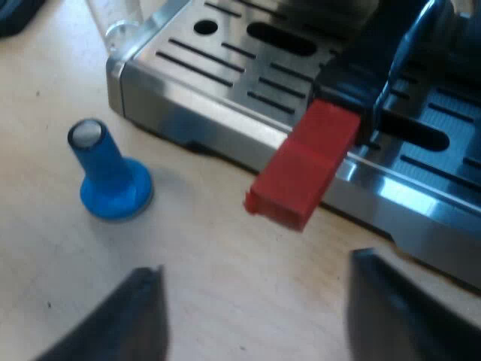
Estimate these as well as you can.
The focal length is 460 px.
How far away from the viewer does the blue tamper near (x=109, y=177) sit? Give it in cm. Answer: 30.9 cm
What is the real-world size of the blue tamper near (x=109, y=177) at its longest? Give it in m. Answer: 0.072 m
